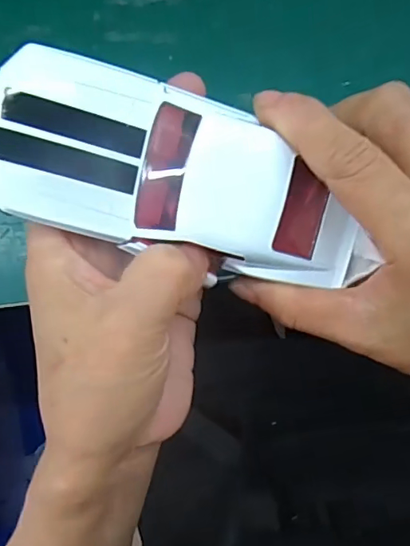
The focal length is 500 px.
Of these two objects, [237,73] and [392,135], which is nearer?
[392,135]

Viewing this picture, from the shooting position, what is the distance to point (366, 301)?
17.4cm

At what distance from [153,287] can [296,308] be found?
0.06m

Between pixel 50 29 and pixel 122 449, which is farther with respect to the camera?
pixel 50 29

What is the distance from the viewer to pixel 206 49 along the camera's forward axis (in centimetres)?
29.2

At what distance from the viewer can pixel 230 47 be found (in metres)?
0.29

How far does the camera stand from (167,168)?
6.38 inches

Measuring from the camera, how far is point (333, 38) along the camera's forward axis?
0.29 metres

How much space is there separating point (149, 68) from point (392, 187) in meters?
0.19

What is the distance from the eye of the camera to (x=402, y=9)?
0.939 feet

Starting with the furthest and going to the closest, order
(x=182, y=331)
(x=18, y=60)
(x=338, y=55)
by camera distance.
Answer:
(x=338, y=55), (x=182, y=331), (x=18, y=60)

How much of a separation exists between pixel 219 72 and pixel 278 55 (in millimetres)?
34

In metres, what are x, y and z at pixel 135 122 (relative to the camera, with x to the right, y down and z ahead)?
(-0.022, -0.046, 0.157)

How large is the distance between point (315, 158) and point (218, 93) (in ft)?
0.49

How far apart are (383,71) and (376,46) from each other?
0.01 m

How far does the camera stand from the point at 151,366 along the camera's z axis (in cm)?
14.9

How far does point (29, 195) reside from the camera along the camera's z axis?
15.5cm

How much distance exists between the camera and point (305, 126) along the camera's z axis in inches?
6.17

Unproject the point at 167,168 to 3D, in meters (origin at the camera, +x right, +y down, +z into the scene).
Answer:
(-0.012, -0.033, 0.162)

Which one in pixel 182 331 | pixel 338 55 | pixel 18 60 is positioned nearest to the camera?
pixel 18 60

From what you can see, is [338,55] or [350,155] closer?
[350,155]

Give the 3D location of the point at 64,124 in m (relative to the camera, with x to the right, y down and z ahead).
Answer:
(-0.042, -0.044, 0.152)

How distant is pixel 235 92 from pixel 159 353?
0.19 m
